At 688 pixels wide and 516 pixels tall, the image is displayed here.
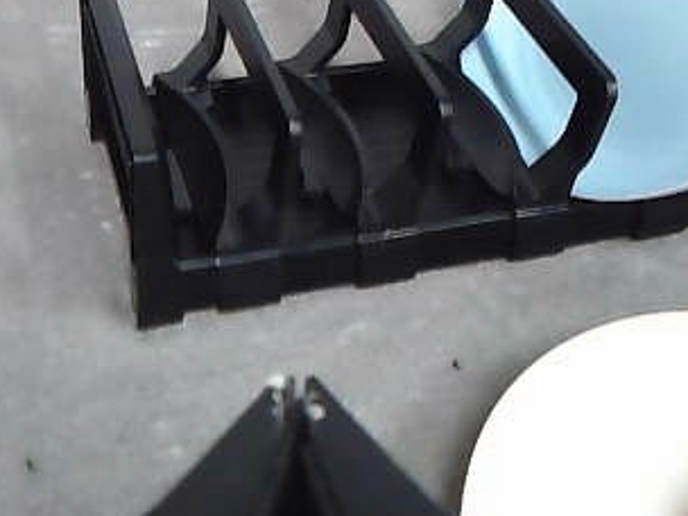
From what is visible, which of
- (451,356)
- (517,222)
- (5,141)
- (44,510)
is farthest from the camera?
(5,141)

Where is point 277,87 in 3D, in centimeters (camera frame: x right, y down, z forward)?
(-2.2, -5.7, 33.6)

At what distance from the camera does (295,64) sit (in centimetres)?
44.0

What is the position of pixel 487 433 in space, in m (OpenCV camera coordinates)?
(0.042, 0.052, 0.310)

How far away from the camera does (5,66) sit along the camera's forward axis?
0.45 m

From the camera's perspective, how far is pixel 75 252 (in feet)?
1.24

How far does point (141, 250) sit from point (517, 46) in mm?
210

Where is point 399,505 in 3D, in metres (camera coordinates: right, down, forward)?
(0.005, 0.023, 0.096)

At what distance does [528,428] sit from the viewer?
323 millimetres

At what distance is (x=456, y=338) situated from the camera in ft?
1.22

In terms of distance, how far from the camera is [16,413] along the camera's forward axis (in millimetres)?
327

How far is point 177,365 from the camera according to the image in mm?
347

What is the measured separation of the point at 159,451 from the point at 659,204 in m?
0.21

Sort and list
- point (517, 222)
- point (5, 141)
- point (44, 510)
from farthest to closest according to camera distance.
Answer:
point (5, 141) > point (517, 222) > point (44, 510)

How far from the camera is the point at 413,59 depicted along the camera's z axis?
356 mm

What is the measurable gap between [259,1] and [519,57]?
140 millimetres

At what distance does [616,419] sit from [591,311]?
59 mm

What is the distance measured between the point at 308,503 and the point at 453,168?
0.32 meters

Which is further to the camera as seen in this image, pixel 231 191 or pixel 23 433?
pixel 231 191

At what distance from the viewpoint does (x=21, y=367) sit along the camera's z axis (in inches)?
13.35

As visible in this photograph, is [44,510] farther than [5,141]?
No

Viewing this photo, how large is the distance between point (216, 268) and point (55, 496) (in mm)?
92

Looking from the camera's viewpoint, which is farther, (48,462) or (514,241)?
(514,241)
